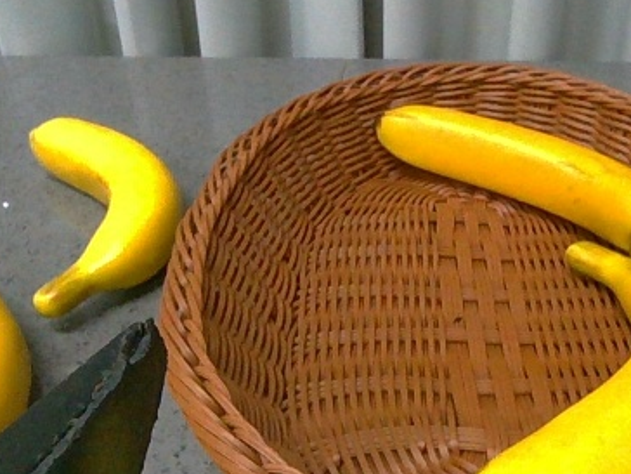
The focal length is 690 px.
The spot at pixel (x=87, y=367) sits 9.1 cm from the camera.
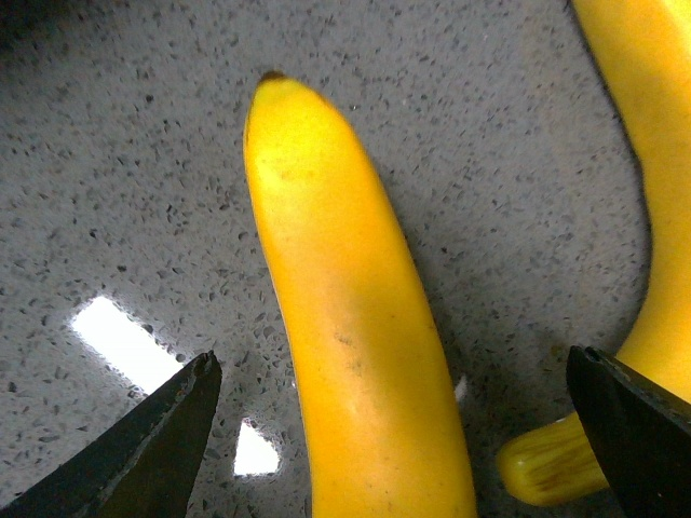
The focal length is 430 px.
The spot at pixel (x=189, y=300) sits 12.9 cm from the camera.
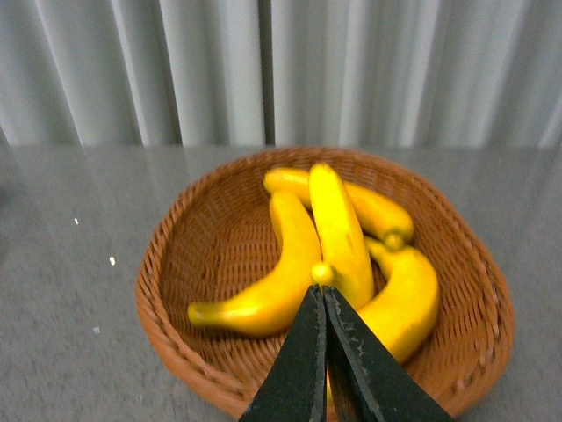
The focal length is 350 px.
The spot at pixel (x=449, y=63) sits 57.5 cm from the camera.
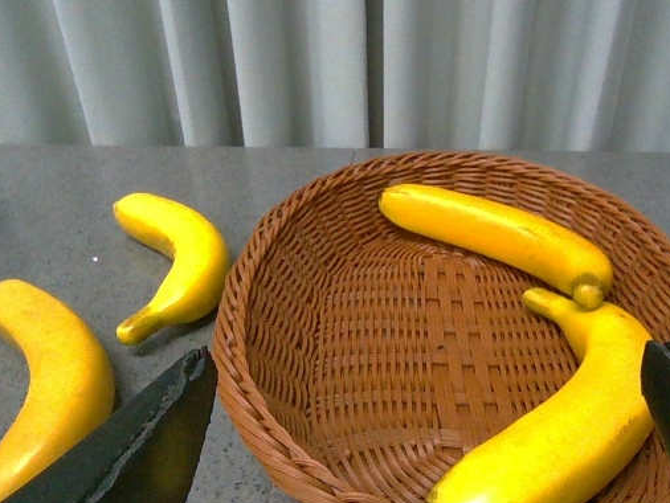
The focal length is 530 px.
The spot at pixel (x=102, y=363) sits 29.7 cm from the camera.
